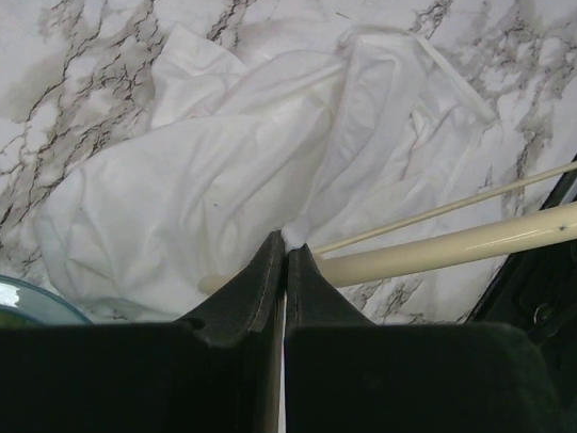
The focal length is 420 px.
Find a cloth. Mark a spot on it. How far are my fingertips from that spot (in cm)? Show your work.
Where the fingertips would meet: at (291, 249), depth ≈ 14.9 cm
Cloth: at (319, 146), depth ≈ 31.2 cm
Forward = object depth − fingertip depth = 31.2 − 14.9 = 16.3 cm
Right of the fingertips ≈ 1.4 cm
Down from the fingertips ≈ -5.6 cm
Straight-line distance = √(forward² + right² + down²) = √(16.3² + 1.4² + (-5.6)²) = 17.3 cm
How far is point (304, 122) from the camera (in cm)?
30.2
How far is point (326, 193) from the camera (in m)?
0.309
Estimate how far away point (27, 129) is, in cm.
26.3
